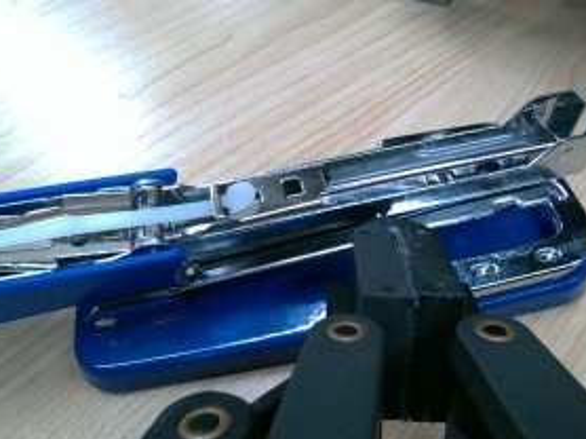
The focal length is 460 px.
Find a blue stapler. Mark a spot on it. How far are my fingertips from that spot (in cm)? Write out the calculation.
Where the fingertips would meet: pixel (386, 261), depth ~ 11.2 cm
Blue stapler: pixel (192, 269), depth ~ 10.2 cm
Forward = object depth - fingertip depth = 10.2 - 11.2 = -1.0 cm
Right of the fingertips ~ -4.4 cm
Down from the fingertips ~ 0.2 cm
Distance = sqrt(forward**2 + right**2 + down**2) = sqrt((-1.0)**2 + (-4.4)**2 + 0.2**2) = 4.5 cm
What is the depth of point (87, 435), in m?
0.10
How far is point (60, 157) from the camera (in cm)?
15.1
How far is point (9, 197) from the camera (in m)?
0.10
